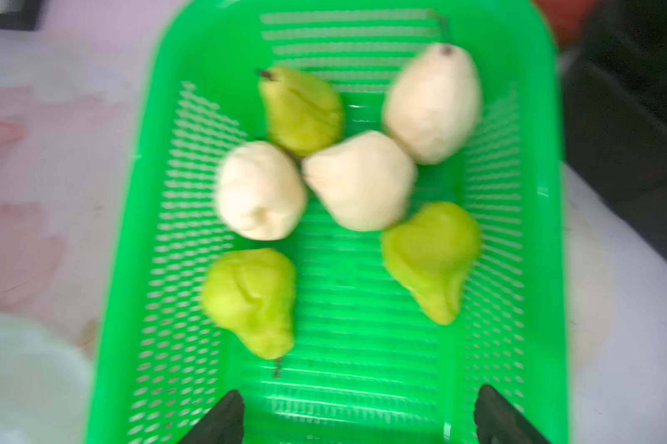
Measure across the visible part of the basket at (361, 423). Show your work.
Real size ≈ 26.4 cm
Opposite edges: (117, 249), (560, 249)
Size in the image = 560 − 117 = 443 px
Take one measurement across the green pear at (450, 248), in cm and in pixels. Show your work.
Real size ≈ 6.5 cm
Opposite edges: (405, 287), (478, 224)
Size in the image = √((478 − 405)² + (287 − 224)²) = 96 px
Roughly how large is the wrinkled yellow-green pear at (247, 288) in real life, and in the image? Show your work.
Real size ≈ 7.2 cm
Opposite edges: (246, 347), (249, 250)
Size in the image = √((249 − 246)² + (347 − 250)²) = 97 px
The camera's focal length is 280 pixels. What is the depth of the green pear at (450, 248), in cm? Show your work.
Depth = focal length × real size ÷ size in the image = 280 × 6.5 ÷ 96 = 19.0 cm
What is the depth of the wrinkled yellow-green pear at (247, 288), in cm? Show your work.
Depth = focal length × real size ÷ size in the image = 280 × 7.2 ÷ 97 = 20.8 cm
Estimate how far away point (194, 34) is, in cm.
20.3
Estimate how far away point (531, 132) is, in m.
0.166
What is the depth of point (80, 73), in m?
0.317
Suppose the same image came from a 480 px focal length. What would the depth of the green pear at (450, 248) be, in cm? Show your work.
Depth = focal length × real size ÷ size in the image = 480 × 6.5 ÷ 96 = 32.5 cm
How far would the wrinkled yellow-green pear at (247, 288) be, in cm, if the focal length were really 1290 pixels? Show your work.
Depth = focal length × real size ÷ size in the image = 1290 × 7.2 ÷ 97 = 95.8 cm
